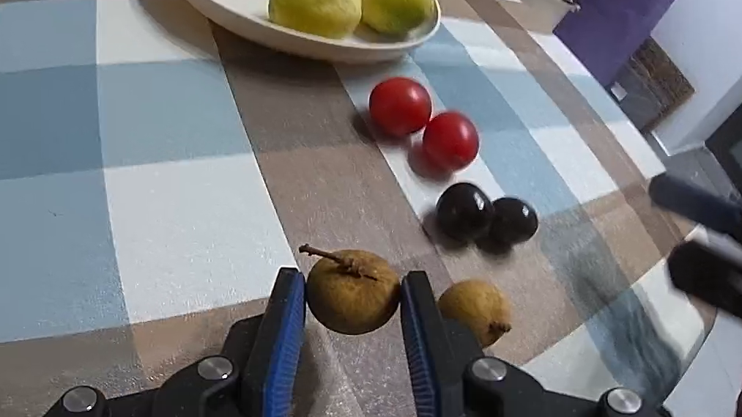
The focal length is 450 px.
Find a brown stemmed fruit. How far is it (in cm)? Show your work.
Location: (352, 299)
Edges: (343, 334), (351, 249)
Size in the image = √((351 − 343)² + (334 − 249)²) = 85 px
Actual size ≈ 2.4 cm
Distance from the camera = focal length × actual size ÷ size in the image = 450 × 2.4 ÷ 85 = 12.7 cm
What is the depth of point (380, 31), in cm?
28.7
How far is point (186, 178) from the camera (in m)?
0.171
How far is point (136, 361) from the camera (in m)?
0.120
